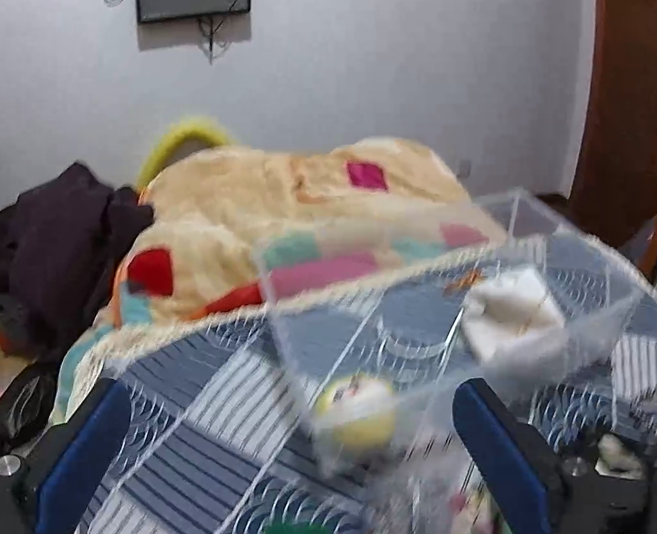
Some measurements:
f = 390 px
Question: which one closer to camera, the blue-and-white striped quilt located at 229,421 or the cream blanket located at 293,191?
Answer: Should be the blue-and-white striped quilt.

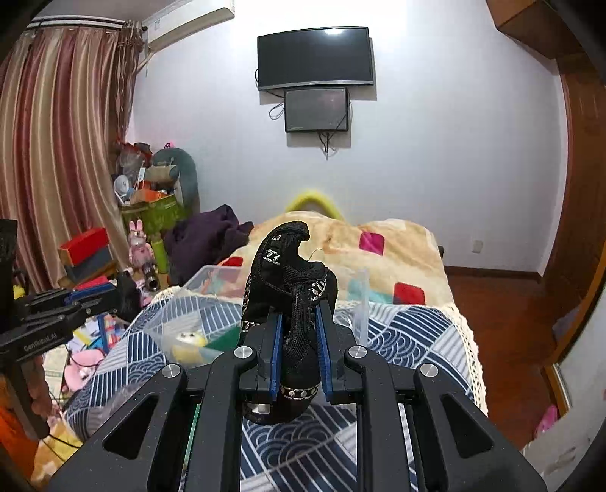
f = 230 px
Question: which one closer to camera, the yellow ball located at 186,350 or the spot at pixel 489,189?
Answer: Should be the yellow ball located at 186,350.

